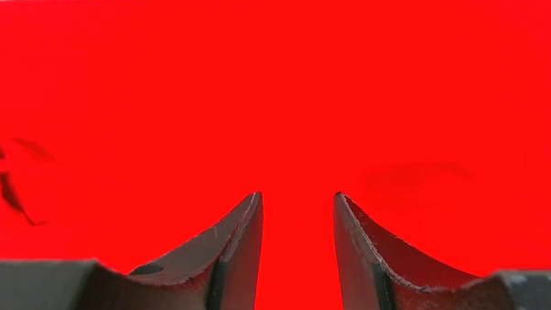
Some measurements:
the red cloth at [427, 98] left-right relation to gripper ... right
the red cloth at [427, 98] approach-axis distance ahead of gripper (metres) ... 0.059
